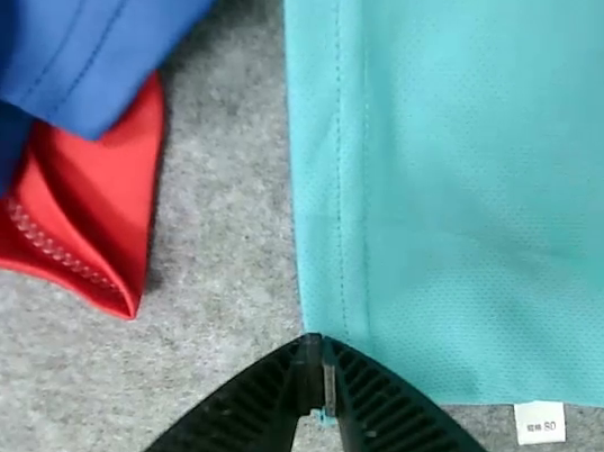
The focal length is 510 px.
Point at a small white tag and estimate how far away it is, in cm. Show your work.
Location: (541, 424)
Endpoints: (515, 424), (565, 420)
Size in pixels = √((565 - 515)² + (424 - 420)²) = 50 px
Actual size ≈ 1.6 cm
Distance = focal length × actual size / size in pixels = 510 × 1.6 / 50 = 16.3 cm
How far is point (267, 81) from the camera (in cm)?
12.9
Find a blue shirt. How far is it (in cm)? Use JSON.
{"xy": [82, 42], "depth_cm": 10.5}
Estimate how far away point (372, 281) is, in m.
0.142
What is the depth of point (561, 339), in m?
0.144
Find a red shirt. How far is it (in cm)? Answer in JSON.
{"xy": [77, 220], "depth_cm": 13.5}
